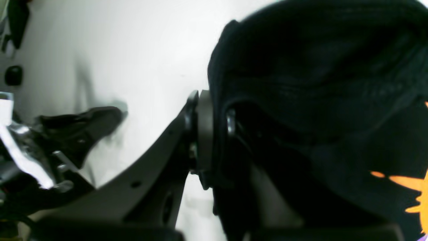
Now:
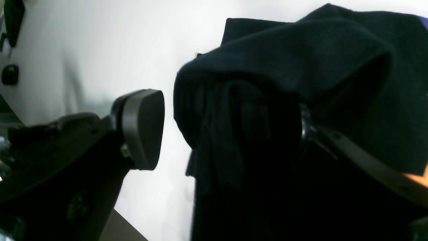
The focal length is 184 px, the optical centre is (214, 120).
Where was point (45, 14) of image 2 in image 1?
[52, 16]
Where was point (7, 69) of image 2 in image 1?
[10, 69]
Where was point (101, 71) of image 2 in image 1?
[111, 71]
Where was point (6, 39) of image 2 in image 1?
[10, 40]
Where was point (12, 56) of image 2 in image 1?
[16, 57]
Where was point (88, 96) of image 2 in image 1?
[97, 96]
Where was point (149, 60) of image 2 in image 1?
[160, 61]
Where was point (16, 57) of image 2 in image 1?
[20, 58]
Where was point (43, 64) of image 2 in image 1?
[50, 65]
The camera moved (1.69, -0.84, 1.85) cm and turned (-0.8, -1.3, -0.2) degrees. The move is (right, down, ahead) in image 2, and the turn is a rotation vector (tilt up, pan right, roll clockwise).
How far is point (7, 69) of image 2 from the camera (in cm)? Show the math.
Match in image 1: (10, 69)
Lens distortion: too large to triangulate
Estimated depth ~ 51.5 cm
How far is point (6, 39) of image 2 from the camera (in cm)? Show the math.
Match in image 1: (10, 40)
Lens distortion: too large to triangulate
Estimated depth ~ 55.4 cm
